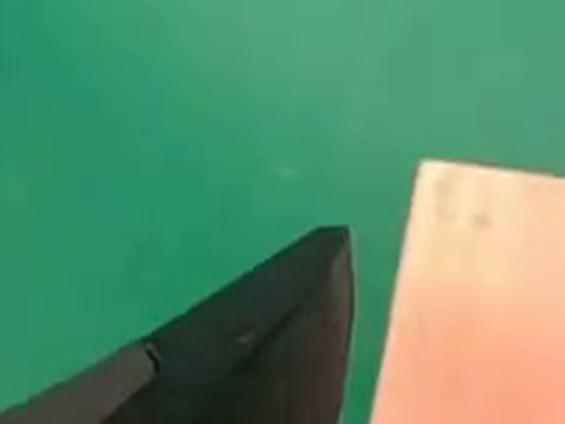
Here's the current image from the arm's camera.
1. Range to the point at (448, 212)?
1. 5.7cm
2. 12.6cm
2
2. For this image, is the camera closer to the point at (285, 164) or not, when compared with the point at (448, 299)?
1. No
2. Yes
1
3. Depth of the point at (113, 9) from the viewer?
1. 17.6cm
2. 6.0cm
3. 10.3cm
1
